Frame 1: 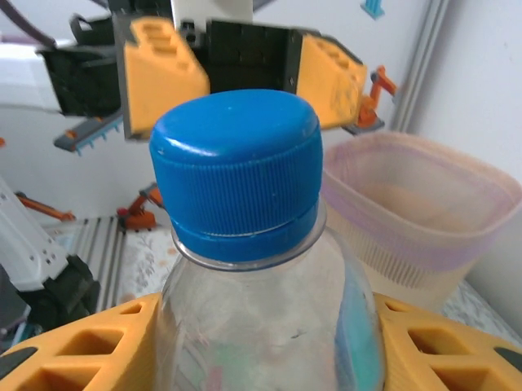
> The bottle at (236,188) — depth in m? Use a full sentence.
The range from the camera to the bottle at (236,188) is 0.051 meters.
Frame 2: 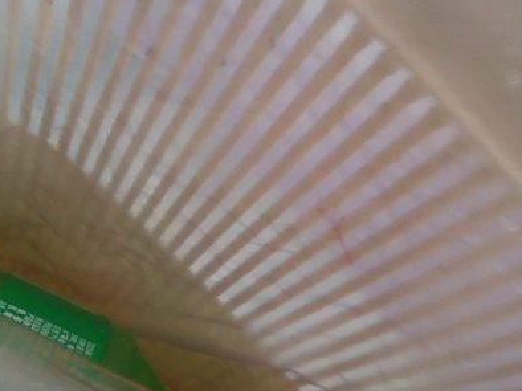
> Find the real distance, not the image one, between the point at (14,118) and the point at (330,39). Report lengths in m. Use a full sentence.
distance from the point at (14,118) to the point at (330,39) is roughly 0.089 meters
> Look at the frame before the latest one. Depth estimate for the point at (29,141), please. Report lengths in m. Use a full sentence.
The point at (29,141) has a depth from the camera of 0.658 meters.
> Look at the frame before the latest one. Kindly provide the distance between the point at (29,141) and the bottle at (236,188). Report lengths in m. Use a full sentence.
The straight-line distance between the point at (29,141) and the bottle at (236,188) is 0.779 meters.
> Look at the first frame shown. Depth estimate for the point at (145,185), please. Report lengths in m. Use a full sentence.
Measured from the camera, the point at (145,185) is 0.781 meters away.
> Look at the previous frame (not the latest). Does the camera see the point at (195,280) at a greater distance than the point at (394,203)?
No.
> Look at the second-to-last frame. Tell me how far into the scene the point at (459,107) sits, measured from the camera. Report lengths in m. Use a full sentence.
Looking through the camera, the point at (459,107) is about 0.724 meters away.
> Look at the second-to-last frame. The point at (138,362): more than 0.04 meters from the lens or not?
Yes.
